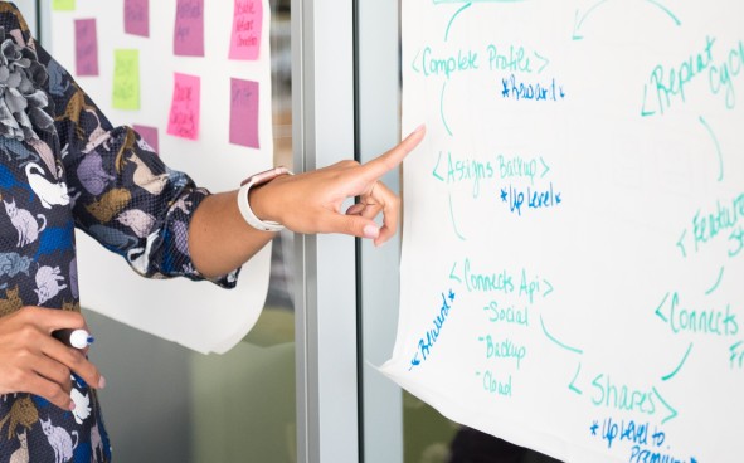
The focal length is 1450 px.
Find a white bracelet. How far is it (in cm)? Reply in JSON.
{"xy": [247, 204], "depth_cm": 148.9}
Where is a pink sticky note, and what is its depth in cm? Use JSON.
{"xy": [244, 113], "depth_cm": 167.3}
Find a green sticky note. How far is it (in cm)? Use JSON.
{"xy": [126, 79], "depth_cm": 187.9}
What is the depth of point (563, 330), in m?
1.32
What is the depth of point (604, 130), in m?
1.27
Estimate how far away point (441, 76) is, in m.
1.42
